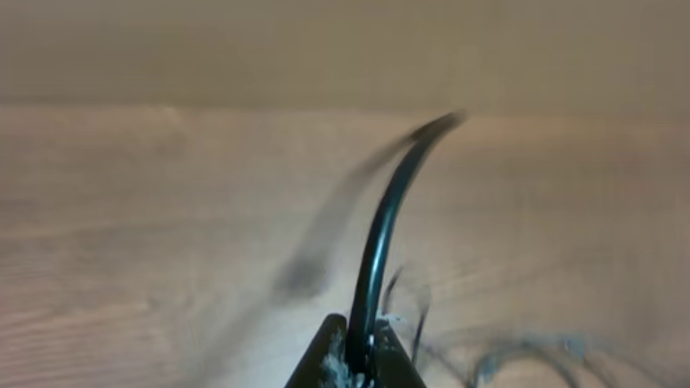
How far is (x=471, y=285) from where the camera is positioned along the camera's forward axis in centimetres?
54.5

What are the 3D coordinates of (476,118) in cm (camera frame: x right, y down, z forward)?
(20.5, -11.8, 68.5)

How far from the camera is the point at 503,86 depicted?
2.195ft

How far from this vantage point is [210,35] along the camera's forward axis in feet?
1.658

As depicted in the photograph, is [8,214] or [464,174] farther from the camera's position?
[464,174]

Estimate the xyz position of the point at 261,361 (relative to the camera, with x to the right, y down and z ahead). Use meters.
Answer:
(-0.083, 0.167, 0.457)

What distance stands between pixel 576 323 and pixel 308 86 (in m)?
0.460

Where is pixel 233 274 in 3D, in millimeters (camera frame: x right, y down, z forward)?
(-119, 86, 492)

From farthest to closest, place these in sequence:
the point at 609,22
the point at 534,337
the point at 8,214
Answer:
the point at 609,22 → the point at 534,337 → the point at 8,214

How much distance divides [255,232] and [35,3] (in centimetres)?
31.4

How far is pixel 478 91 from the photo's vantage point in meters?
0.672

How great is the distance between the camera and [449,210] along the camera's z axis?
0.592 meters

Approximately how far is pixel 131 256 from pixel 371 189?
286 mm

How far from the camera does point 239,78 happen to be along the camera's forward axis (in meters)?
0.569

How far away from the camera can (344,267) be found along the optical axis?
1.717ft

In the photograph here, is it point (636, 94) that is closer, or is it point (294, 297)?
point (294, 297)

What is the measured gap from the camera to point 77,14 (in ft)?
1.495

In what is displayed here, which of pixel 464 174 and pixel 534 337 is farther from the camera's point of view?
pixel 464 174

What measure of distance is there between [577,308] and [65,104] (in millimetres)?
682

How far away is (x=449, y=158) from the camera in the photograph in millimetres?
635

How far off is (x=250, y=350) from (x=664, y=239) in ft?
2.003

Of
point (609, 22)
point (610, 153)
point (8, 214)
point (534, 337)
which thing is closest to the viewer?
point (8, 214)

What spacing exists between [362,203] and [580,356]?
323 millimetres
